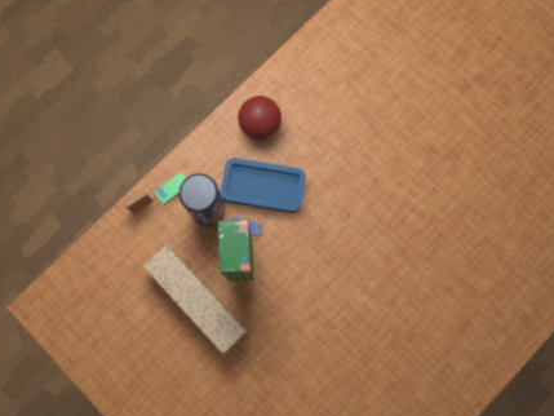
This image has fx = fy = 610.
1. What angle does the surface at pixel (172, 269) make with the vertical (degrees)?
90
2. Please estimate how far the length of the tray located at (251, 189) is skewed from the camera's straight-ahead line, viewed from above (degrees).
84
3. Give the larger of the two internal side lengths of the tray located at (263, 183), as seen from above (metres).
0.105
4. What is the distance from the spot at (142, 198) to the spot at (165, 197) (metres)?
0.048
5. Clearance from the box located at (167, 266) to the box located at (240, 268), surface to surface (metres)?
0.030
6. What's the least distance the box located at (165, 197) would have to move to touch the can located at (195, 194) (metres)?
0.021
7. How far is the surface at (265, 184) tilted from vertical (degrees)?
90
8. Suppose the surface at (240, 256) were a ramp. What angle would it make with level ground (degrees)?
0
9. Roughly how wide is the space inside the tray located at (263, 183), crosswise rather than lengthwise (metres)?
0.048
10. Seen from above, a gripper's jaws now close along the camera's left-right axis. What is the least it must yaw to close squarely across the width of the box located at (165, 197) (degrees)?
48
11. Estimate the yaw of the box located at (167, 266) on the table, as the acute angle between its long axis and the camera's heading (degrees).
48
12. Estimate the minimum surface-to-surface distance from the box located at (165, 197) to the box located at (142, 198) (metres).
0.008
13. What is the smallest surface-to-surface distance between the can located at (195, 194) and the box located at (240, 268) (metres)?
0.028
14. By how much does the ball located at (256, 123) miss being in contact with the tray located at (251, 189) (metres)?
0.031
